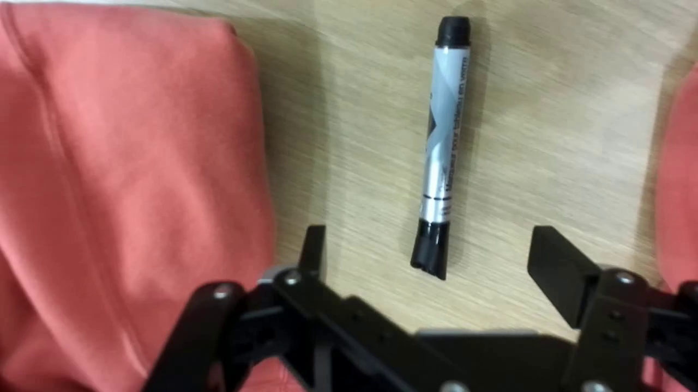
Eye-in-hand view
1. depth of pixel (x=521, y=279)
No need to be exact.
I'd say 23cm.
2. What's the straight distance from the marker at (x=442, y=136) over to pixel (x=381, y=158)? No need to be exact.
About 4cm, straight-line.
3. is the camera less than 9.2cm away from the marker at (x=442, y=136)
No.
